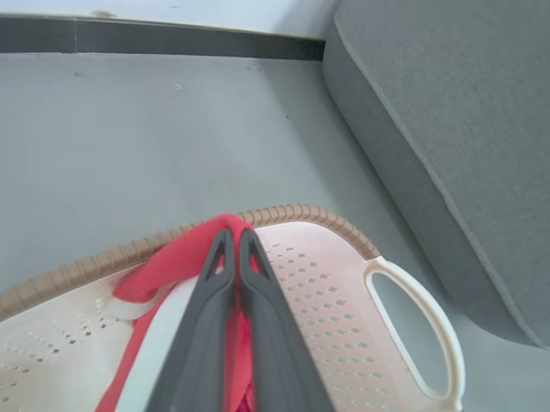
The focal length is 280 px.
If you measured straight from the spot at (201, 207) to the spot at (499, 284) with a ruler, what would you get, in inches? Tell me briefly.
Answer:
Just about 13.9 inches.
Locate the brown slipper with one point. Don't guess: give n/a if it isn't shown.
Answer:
n/a
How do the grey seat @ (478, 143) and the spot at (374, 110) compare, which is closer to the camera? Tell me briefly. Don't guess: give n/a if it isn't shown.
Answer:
That would be the grey seat @ (478, 143).
